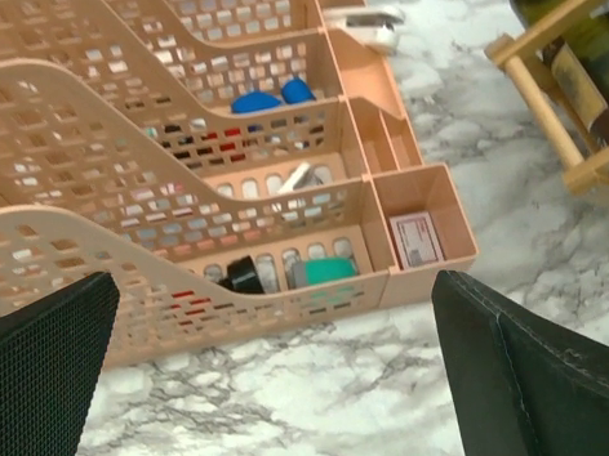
In camera coordinates, the spot at pixel (x=356, y=79) has a depth of 55.3 cm.
The depth of the spot at pixel (x=1, y=32) is 33.7 cm.
Taking depth into account, the spot at pixel (x=87, y=290) and the spot at pixel (x=1, y=32) are 28.2 cm apart.
